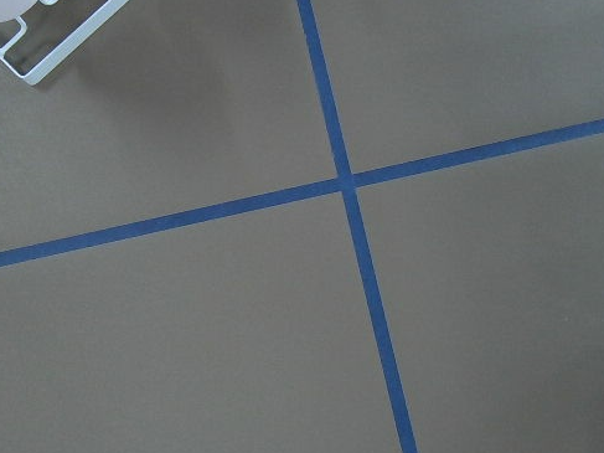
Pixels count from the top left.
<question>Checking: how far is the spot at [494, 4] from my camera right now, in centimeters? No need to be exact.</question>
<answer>42 centimeters</answer>
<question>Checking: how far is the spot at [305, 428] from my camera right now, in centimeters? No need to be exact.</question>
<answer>39 centimeters</answer>
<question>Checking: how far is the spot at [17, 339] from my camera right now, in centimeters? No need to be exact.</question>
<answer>40 centimeters</answer>
